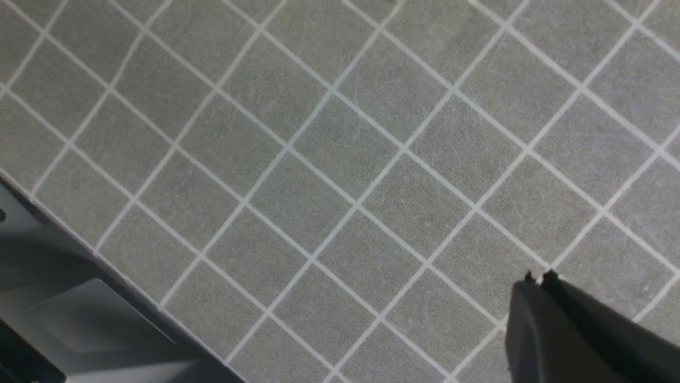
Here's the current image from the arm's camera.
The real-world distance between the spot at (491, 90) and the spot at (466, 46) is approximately 26 millimeters.
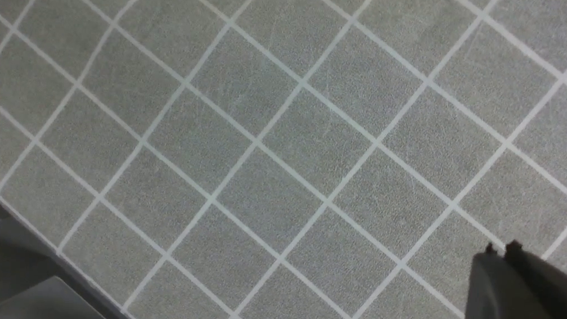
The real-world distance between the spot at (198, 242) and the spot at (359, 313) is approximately 92 millimeters.
